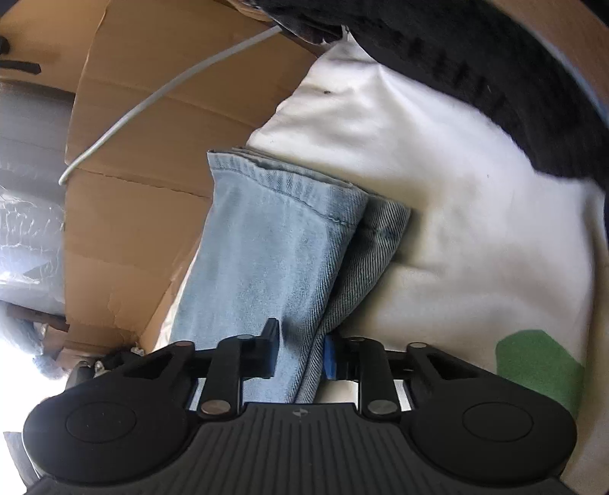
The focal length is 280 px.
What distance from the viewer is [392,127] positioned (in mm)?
147

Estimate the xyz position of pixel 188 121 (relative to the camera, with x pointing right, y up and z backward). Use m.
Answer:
(-0.123, 0.152, -0.268)

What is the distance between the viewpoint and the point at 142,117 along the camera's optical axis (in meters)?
0.242

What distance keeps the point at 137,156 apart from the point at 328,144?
9.39 inches

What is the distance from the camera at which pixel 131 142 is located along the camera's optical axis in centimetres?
26.4

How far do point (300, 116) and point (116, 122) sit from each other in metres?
0.203

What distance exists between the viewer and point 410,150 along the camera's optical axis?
0.137 m

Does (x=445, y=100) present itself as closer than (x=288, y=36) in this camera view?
Yes

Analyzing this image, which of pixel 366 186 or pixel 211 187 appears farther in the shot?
pixel 211 187

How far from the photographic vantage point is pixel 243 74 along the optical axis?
0.240 m

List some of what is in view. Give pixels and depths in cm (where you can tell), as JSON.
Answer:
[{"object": "white sheet", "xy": [456, 228], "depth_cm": 11.2}, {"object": "white cable", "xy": [153, 96]}]

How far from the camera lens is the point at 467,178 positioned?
0.360ft

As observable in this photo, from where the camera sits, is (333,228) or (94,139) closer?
(333,228)

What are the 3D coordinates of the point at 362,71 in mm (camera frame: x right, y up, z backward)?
(43, 135, -168)

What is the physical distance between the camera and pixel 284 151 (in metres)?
0.216

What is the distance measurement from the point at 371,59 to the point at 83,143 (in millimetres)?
309

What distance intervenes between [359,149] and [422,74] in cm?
6.3

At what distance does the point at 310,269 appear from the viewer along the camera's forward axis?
13.8 centimetres
